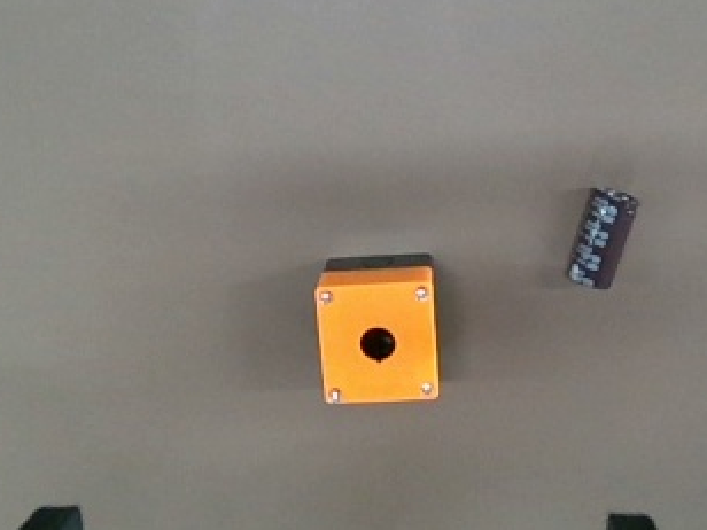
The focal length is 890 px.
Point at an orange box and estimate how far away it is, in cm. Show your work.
Pixel: (373, 301)
Edge pixels: (319, 332), (434, 326)
Size in pixels = √((434 − 319)² + (332 − 326)²) = 115 px
Physical size ≈ 7.1 cm
Depth = focal length × physical size / size in pixels = 890 × 7.1 / 115 = 54.9 cm
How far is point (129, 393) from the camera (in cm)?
62.9
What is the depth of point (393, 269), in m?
0.57
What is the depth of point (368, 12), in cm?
56.3
